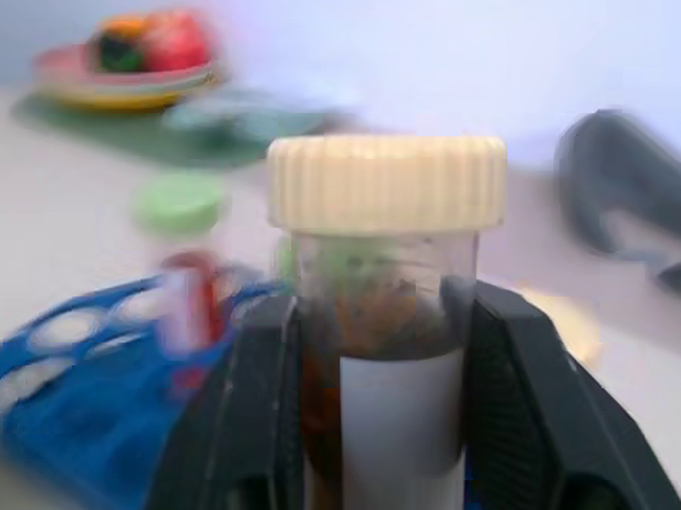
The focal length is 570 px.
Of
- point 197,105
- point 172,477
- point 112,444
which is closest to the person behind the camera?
point 172,477

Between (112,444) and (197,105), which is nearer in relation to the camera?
(112,444)

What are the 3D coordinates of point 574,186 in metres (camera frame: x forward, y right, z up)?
(0.425, 0.172, 0.050)

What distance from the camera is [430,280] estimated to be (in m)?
0.074

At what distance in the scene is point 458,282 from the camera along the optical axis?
0.076m

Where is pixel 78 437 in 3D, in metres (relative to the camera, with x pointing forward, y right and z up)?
(0.207, -0.099, -0.069)

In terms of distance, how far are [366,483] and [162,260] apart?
0.533ft

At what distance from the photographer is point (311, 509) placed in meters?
0.084

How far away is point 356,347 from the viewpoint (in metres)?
0.076

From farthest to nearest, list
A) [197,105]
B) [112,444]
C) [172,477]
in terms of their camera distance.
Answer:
[197,105] → [112,444] → [172,477]

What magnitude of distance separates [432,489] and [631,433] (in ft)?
0.097

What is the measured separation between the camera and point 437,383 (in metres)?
0.077

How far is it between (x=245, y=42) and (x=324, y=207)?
63.9 centimetres

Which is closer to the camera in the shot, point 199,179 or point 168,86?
point 199,179

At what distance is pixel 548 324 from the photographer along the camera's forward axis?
76 millimetres

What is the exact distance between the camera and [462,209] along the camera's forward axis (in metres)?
0.071

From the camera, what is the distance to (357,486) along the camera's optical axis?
79mm

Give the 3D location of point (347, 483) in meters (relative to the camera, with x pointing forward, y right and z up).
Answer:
(0.079, 0.001, -0.032)

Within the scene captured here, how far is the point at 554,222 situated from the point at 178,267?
0.328 meters

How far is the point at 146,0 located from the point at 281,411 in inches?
30.25

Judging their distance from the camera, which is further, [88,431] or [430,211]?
[88,431]

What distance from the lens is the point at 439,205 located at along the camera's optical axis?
7.0 cm

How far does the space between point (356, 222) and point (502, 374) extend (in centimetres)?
2.7
